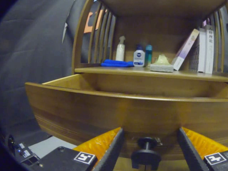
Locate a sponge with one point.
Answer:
[161,64]

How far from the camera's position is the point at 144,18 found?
22.53 inches

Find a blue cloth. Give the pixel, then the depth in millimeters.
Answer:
(117, 63), 542 millimeters

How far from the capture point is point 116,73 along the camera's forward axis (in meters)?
0.338

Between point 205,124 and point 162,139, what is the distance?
67 mm

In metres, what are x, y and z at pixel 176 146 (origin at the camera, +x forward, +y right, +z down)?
(0.133, 0.086, 0.112)

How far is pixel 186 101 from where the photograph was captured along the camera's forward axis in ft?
0.373

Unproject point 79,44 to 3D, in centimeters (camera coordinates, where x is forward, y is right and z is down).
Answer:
(38.7, -13.7, -16.3)

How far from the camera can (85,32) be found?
1.060m

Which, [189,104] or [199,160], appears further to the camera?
[189,104]

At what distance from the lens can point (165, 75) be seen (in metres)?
0.283

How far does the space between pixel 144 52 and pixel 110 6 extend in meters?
0.369

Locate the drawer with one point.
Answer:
(151, 114)

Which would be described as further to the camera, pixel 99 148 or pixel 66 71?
pixel 66 71

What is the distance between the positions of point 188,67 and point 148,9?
450mm

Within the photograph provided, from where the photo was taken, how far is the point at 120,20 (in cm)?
62.9

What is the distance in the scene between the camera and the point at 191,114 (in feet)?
0.378

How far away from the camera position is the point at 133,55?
65.8cm

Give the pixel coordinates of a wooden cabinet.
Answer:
(158,25)

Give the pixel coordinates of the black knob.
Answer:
(146, 154)

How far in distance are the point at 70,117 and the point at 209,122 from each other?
21.9cm

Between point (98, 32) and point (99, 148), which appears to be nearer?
point (99, 148)
